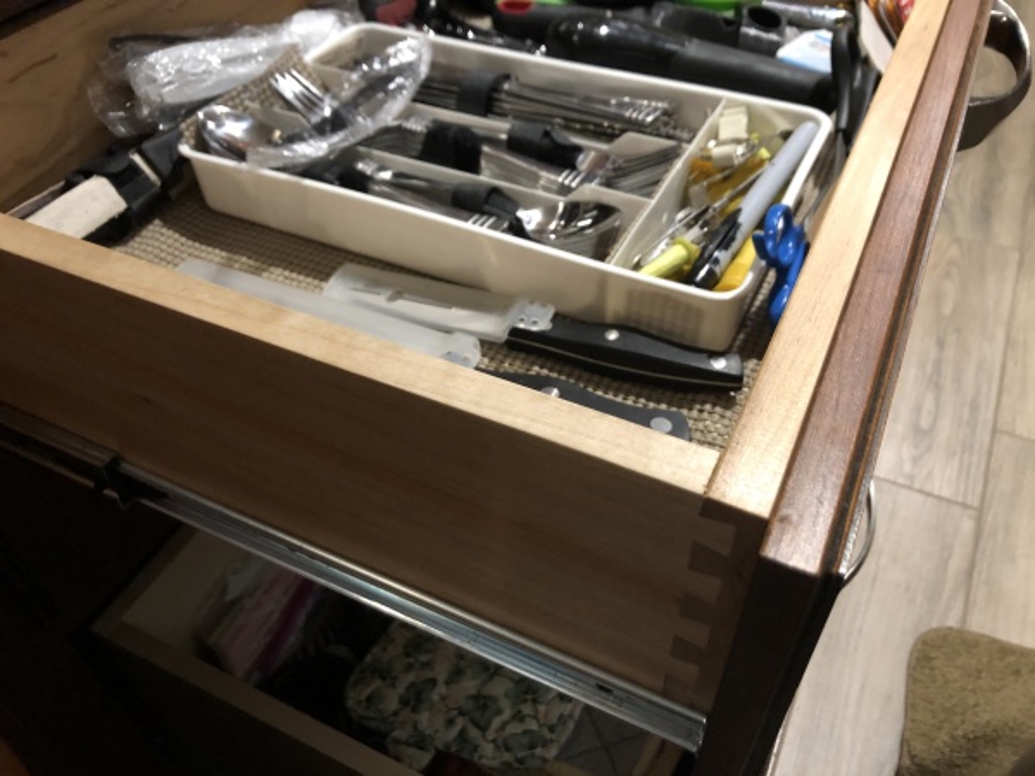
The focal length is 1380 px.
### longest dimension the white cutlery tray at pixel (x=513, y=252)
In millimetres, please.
370 mm

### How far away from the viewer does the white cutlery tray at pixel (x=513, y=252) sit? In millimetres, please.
821 mm

